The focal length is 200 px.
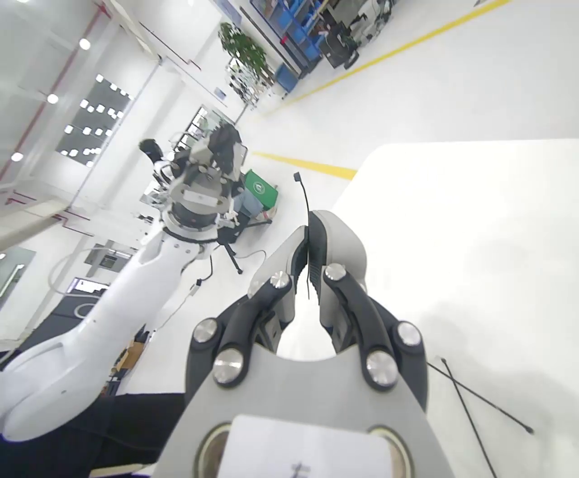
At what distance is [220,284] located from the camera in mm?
2620

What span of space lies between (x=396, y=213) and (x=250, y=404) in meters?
0.401

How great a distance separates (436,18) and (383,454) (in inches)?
115.97

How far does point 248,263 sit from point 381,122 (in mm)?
1977

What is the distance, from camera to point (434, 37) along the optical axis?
177.1cm

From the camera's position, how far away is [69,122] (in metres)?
5.056

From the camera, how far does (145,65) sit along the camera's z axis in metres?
5.356

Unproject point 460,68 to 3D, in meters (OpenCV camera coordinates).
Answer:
(1.057, -1.071, 1.388)

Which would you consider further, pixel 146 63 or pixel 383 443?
pixel 146 63

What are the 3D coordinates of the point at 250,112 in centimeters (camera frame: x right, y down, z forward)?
(-177.3, -350.4, 633.2)

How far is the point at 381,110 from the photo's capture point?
1.834 metres

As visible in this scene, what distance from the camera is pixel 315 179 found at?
2097 mm

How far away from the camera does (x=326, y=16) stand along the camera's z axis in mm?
3021

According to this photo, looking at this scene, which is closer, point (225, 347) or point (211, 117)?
point (225, 347)

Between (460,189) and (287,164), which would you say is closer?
(460,189)

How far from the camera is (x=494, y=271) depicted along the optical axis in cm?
25.0

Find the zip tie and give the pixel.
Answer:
(297, 177)

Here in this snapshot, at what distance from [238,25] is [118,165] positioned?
485.3 centimetres
